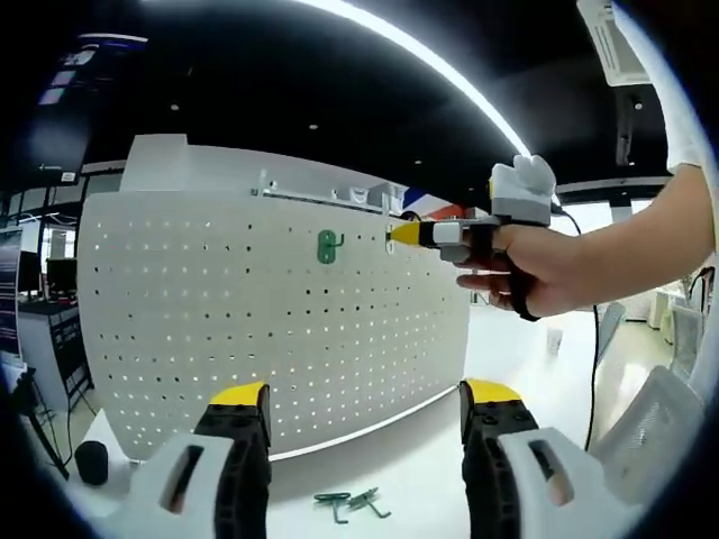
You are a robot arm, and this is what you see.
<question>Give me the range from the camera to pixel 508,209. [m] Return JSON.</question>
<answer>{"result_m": 0.189}</answer>
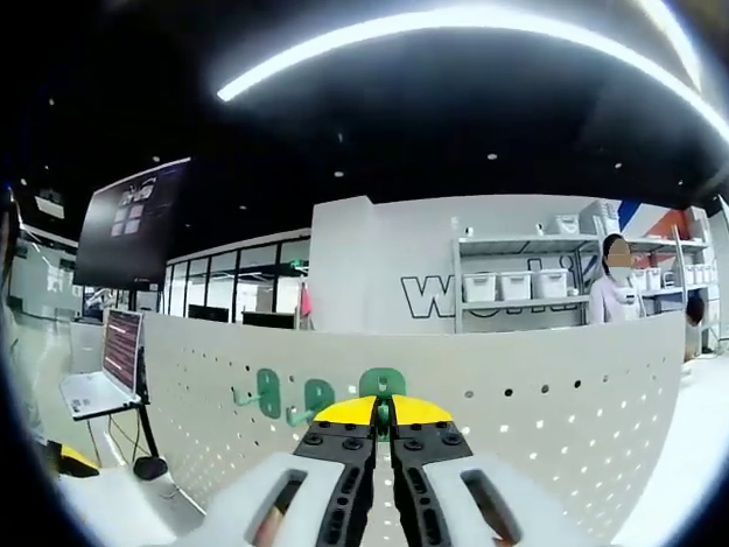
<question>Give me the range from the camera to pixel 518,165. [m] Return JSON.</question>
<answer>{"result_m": 2.027}</answer>
